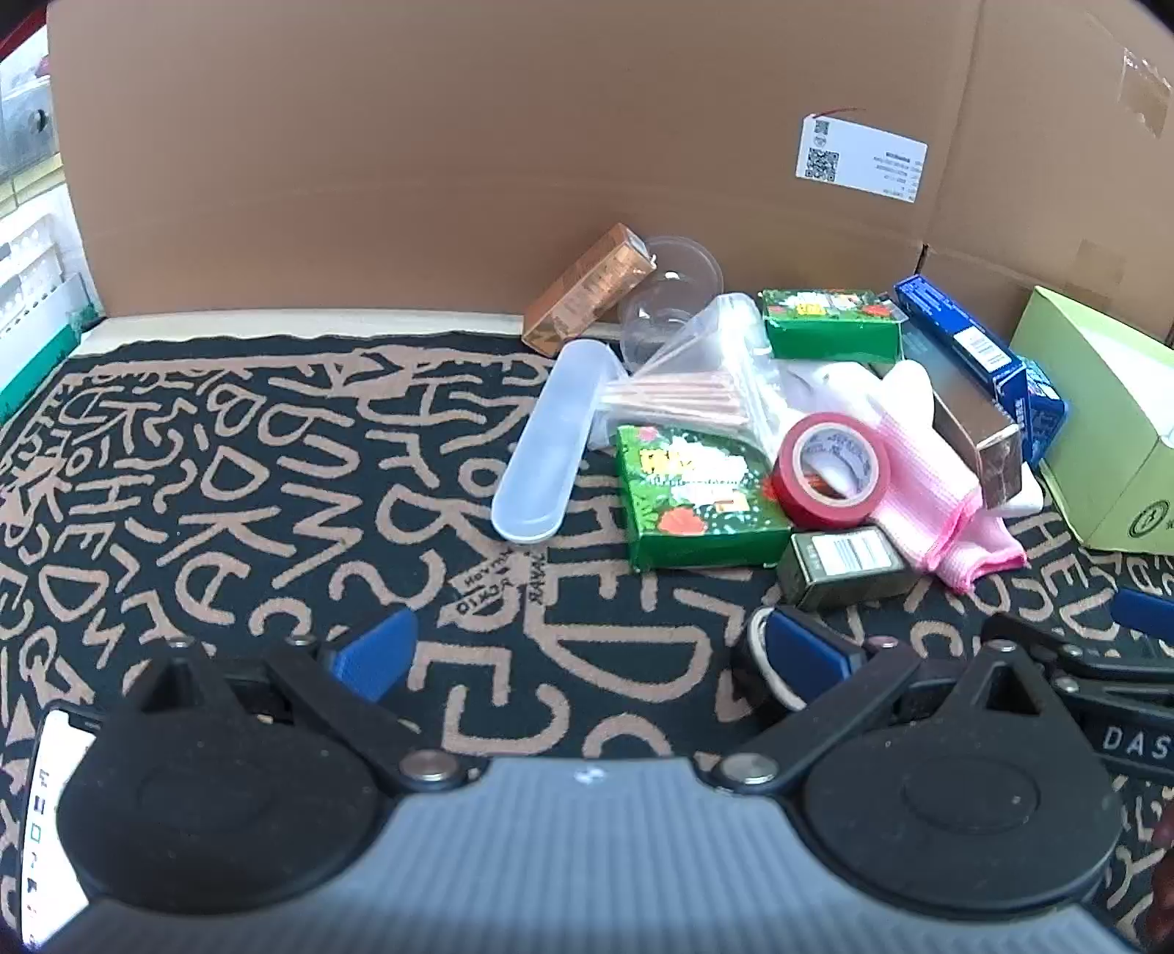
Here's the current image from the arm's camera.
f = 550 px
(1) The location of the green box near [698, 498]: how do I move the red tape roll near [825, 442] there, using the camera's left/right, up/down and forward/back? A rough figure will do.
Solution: 6 cm to the left, then 2 cm down, then 0 cm back.
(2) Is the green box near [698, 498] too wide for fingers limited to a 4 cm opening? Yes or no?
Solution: Yes.
